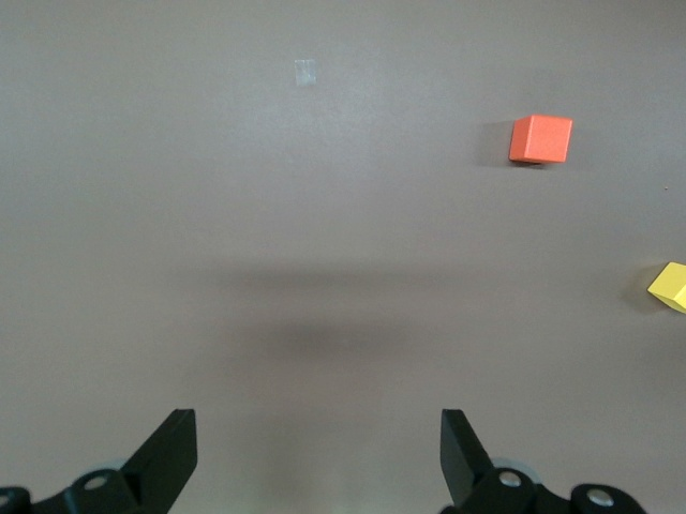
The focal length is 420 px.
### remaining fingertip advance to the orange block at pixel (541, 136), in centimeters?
32.9

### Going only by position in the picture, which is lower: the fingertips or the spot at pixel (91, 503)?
the spot at pixel (91, 503)

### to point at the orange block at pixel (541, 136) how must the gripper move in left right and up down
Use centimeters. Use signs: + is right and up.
[23.5, 17.9]

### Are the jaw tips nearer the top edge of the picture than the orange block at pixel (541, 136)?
no

